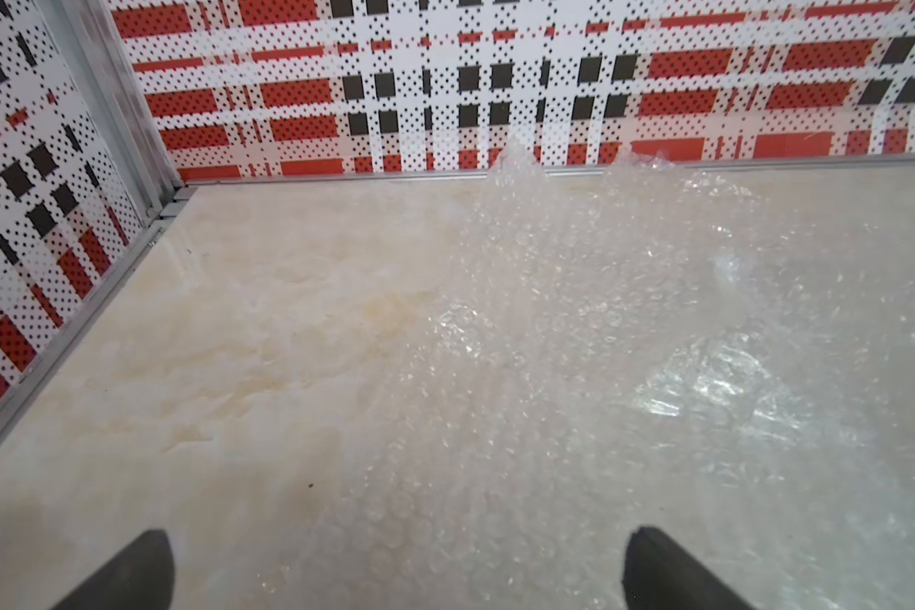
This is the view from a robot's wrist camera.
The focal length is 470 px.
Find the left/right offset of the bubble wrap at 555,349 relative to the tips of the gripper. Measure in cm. 9.2 centimetres to the right
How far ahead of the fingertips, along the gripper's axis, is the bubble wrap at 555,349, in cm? 16.5 centimetres
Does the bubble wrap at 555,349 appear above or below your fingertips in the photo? above
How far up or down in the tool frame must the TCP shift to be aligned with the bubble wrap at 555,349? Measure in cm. 6.3 centimetres down
